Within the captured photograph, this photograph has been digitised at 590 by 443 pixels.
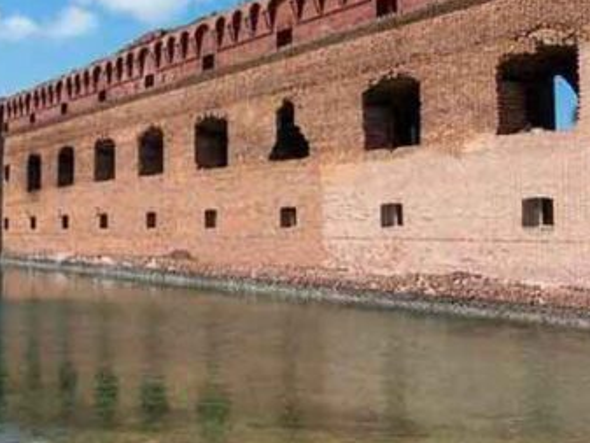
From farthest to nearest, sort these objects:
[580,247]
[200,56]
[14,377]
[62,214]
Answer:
[62,214], [200,56], [580,247], [14,377]

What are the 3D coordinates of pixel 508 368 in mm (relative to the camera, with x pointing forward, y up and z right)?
(9930, -1432, 2014)

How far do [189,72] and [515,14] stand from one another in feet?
31.1

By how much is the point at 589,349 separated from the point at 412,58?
6753 millimetres

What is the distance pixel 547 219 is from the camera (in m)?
14.6

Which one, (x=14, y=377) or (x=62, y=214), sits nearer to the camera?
(x=14, y=377)

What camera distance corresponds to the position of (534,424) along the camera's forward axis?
7.37m

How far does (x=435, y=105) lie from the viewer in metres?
16.2

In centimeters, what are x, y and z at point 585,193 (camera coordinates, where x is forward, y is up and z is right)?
(1392, 40, 384)

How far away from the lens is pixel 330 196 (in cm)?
1805

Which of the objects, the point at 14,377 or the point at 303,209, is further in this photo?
the point at 303,209

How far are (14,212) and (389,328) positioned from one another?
20910mm

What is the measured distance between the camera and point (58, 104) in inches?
1126

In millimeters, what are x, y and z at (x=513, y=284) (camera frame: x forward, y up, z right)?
(14746, -903, 3077)

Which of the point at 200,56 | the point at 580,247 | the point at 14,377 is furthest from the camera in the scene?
the point at 200,56

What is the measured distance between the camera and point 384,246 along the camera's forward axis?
666 inches

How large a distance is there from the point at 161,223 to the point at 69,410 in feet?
51.7

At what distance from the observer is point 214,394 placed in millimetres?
8186

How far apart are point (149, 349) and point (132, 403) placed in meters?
3.22

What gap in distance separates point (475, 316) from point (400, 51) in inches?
192

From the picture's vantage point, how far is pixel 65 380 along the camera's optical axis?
28.3 ft

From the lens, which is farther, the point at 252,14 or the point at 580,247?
the point at 252,14

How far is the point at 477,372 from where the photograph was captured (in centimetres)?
967
